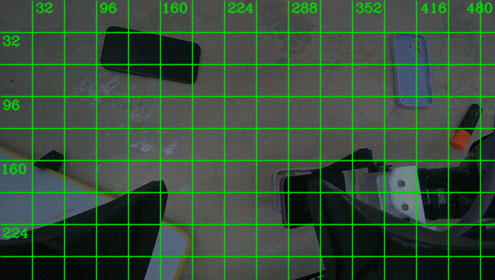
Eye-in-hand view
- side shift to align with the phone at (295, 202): right: 66mm
